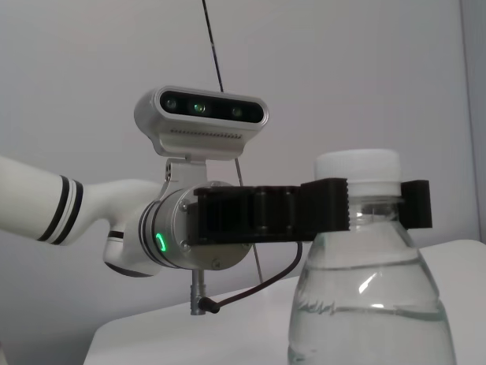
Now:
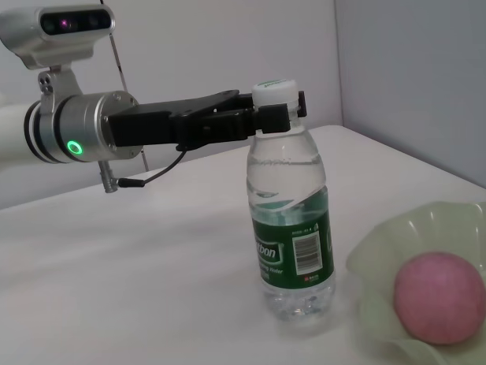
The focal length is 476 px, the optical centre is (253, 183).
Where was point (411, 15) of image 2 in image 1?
out of view
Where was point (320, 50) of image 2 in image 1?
[453, 159]
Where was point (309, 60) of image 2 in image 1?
[440, 169]
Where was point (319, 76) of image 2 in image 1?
[451, 185]
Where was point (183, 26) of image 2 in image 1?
[304, 139]
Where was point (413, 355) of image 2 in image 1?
out of view
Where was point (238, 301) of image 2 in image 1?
out of view
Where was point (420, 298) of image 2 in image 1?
out of view
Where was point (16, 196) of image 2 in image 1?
[134, 304]
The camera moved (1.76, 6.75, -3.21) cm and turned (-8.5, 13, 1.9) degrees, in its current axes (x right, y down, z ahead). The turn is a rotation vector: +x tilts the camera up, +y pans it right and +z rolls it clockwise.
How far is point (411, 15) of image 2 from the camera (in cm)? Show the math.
Same point in image 1: out of view, so can't triangulate
Estimated depth ≈ 61.8 cm
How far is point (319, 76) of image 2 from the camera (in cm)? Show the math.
Same point in image 1: (451, 185)
Lens distortion: small
With the camera's turn undone = (451, 185) rotated by (8.5, -13, -1.9) degrees = (333, 111)
Disparity in y = 111 − 76 = 35 px
Pixels from centre = 111 − 183 = -72 px
Depth = (focal length × move down − pixels from centre × move ahead) ÷ disparity = (476 × 6.75 − (-72) × (-3.21)) ÷ 35 = (3213 − 231.12) ÷ 35 = 2981.88 ÷ 35 = 85.2 cm
